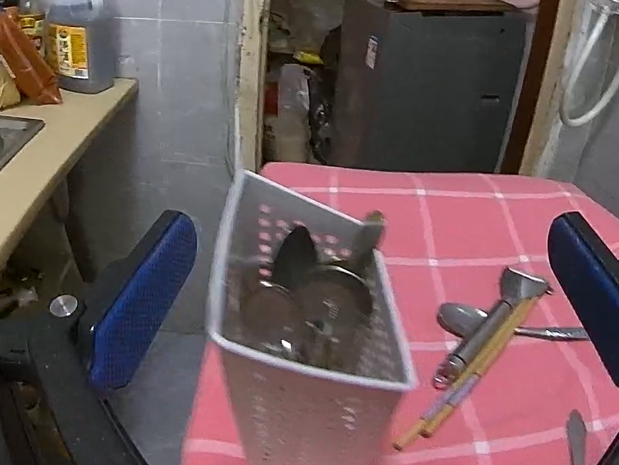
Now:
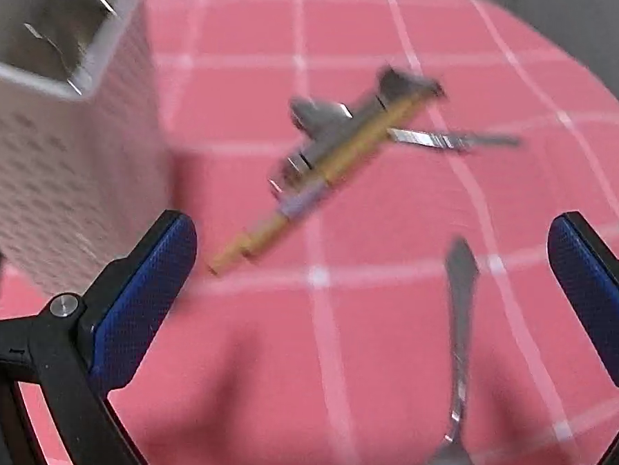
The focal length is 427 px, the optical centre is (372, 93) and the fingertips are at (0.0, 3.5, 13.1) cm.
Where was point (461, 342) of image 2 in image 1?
out of view
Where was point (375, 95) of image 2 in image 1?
[503, 298]
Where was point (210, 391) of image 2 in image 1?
out of view
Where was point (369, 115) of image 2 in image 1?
[500, 316]
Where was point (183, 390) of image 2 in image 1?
out of view
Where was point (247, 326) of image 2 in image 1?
out of view
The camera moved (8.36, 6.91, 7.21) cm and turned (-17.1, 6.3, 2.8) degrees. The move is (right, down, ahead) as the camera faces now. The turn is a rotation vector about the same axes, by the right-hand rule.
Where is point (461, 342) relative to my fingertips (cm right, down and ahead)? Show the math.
In image 1: out of view, so can't triangulate
Depth ≈ 18.1 cm
Right of the camera ≈ 4.4 cm
Down from the camera ≈ 12.2 cm
From the fingertips = (right, down, depth) - fingertips = (4.4, 12.2, 18.1) - (0.0, 3.5, 13.1) = (4.4, 8.7, 5.0) cm
Between the fingers? no
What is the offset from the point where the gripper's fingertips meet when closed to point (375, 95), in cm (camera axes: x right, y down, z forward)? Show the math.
In image 1: (503, 298)
Lens distortion: too large to triangulate
Depth ≈ 32.2 cm
Right of the camera = (x - centre x) × depth / focal length = (375 - 372) × 32.2 / 427 = 0.2 cm
Down from the camera = (y - centre y) × depth / focal length = (95 - 93) × 32.2 / 427 = 0.2 cm
From the fingertips = (right, down, depth) - fingertips = (0.2, 0.2, 32.2) - (0.0, 3.5, 13.1) = (0.2, -3.3, 19.1) cm
Between the fingers? no
